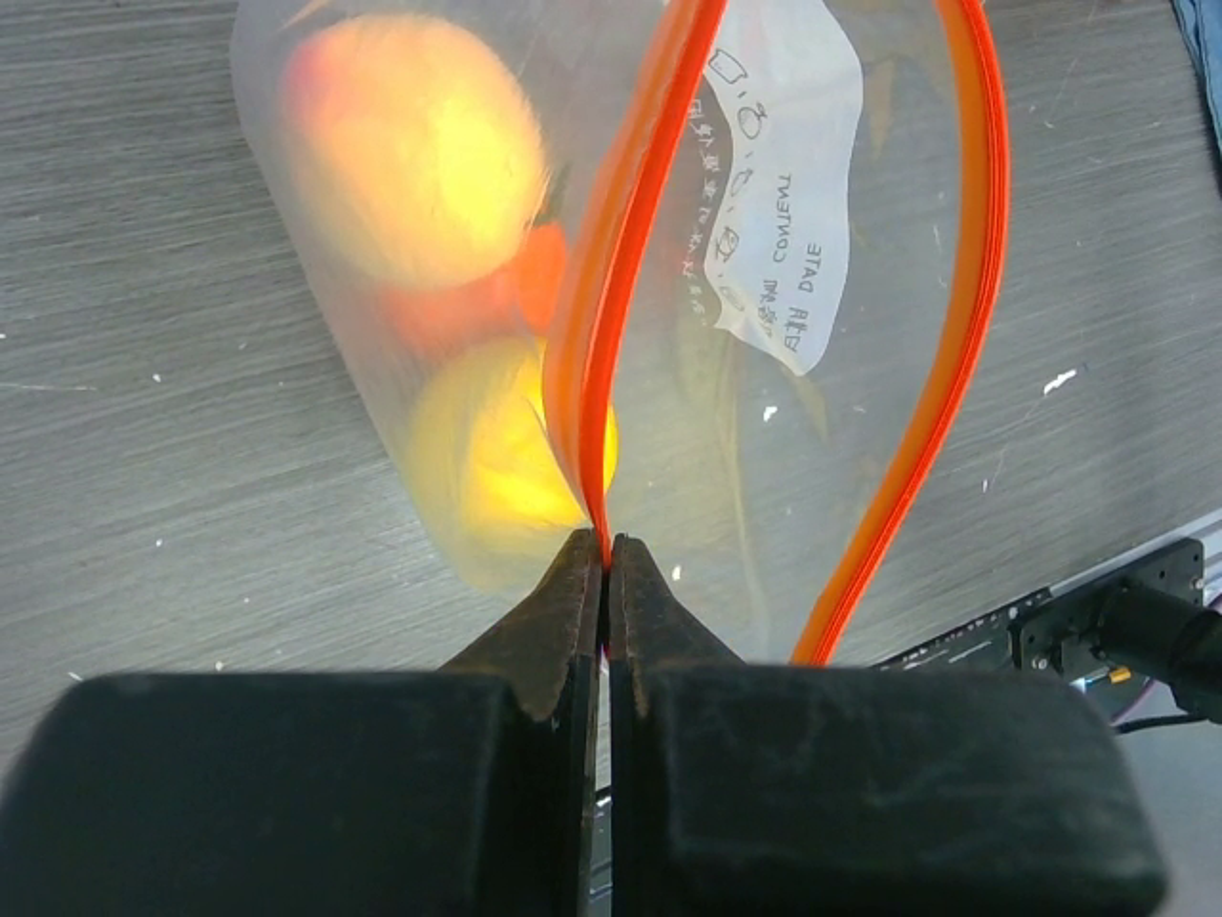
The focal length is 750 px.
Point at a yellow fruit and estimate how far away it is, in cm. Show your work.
Location: (417, 161)
Edge pixels: (291, 161), (540, 139)
Size in pixels = sqrt((540 - 291)**2 + (161 - 139)**2) = 250 px
Actual size ~ 11.3 cm
Depth = focal length * actual size / size in pixels = 750 * 11.3 / 250 = 33.9 cm
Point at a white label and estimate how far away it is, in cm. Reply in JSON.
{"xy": [783, 71], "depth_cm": 40.1}
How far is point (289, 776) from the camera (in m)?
0.032
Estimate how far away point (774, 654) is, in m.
0.473
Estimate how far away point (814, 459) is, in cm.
46.0
